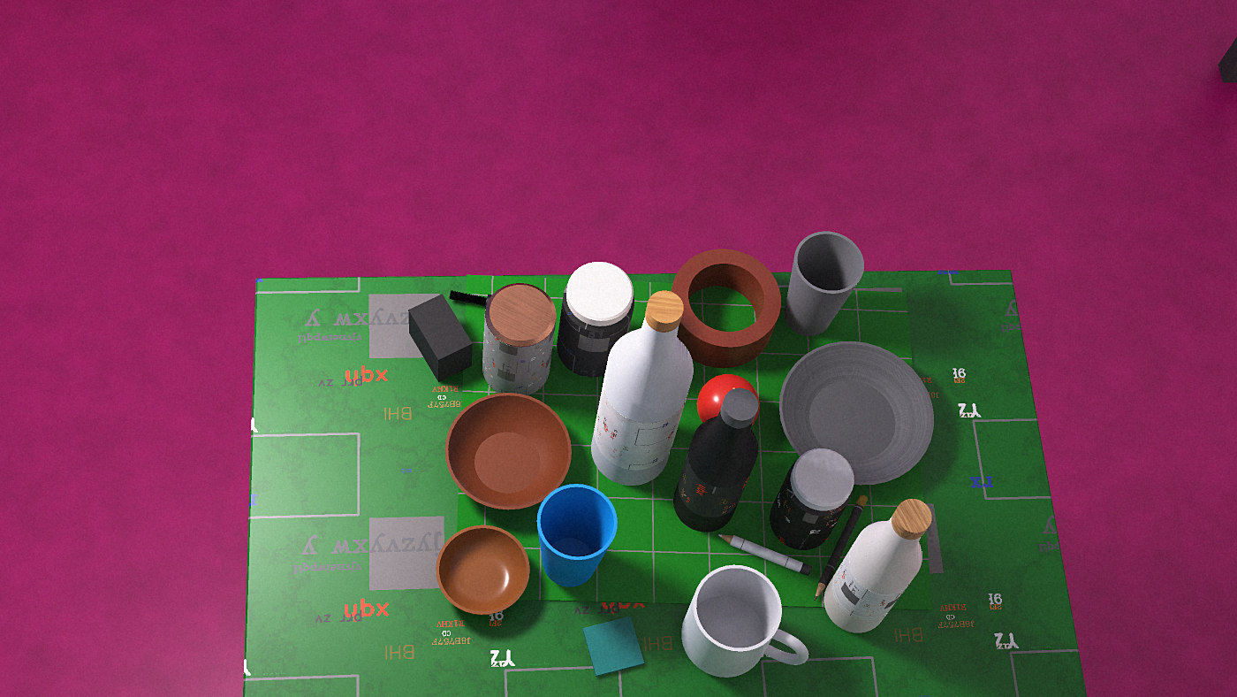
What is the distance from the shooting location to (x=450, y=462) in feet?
5.437

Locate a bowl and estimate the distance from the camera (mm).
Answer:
(482,570), 1644 mm

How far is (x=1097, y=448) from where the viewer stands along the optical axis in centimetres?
276.3

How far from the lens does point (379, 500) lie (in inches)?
65.79

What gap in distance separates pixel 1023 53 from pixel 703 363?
1559mm

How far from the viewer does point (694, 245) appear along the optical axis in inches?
112.49

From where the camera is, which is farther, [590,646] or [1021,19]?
[1021,19]

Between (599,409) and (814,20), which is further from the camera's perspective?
(814,20)

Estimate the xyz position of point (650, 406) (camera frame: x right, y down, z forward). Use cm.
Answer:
(2.8, 5.0, 153.2)

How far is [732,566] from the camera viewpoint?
1.582 meters

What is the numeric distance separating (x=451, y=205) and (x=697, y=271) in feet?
3.806

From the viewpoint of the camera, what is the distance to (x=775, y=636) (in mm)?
1570

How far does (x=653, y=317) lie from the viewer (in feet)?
4.724

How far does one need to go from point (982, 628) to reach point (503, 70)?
158.8cm

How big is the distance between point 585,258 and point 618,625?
1261mm

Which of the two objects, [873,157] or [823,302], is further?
[873,157]

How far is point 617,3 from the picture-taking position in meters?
3.055

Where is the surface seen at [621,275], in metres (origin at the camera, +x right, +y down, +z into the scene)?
(0.003, -0.068, 1.655)

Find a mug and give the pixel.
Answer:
(736, 622)
